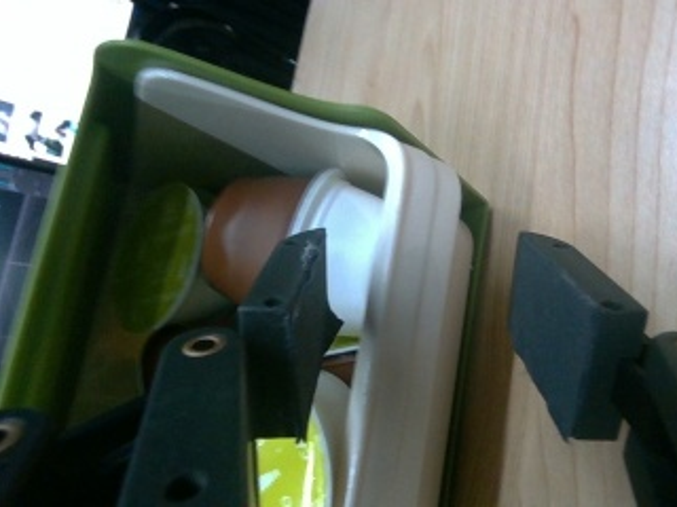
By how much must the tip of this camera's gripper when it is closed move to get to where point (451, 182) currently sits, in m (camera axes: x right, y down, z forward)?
(0.008, -0.024, 0.000)

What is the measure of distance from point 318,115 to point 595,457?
11.1 cm

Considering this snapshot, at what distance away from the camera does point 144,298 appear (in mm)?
155

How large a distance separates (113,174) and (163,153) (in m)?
0.02

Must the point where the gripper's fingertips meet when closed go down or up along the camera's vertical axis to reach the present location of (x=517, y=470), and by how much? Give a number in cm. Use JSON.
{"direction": "down", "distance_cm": 5.8}

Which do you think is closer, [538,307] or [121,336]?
[538,307]

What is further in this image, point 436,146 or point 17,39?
point 17,39

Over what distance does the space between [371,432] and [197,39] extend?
0.90 meters

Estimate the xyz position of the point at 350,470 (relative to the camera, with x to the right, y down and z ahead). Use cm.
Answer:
(0.3, 4.5, 9.5)

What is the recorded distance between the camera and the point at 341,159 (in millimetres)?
125

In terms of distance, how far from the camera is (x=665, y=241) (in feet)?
0.35

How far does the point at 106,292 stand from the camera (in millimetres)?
162

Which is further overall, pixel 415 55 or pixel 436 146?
pixel 415 55

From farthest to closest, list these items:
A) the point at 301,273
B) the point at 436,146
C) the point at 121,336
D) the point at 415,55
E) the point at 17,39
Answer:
the point at 17,39 → the point at 415,55 → the point at 436,146 → the point at 121,336 → the point at 301,273

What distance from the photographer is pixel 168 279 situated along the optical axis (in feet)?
0.49

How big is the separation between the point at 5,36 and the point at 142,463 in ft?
6.07

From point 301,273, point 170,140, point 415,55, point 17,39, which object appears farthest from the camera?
point 17,39

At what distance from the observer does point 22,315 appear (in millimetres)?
105

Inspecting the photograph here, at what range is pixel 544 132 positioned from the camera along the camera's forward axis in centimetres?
15.0

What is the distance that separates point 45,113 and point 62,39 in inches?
9.79

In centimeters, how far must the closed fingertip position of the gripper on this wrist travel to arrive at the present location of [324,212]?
3.1

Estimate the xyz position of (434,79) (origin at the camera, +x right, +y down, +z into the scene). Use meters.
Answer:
(0.048, -0.086, 0.221)

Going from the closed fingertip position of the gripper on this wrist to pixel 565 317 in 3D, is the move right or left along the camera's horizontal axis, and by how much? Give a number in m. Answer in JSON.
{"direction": "right", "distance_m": 0.019}

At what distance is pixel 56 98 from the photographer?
1.49m

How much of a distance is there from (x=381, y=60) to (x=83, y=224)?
22.0 cm

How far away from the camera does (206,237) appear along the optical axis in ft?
0.46

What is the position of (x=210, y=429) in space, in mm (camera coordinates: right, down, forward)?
(-15, 20, 54)
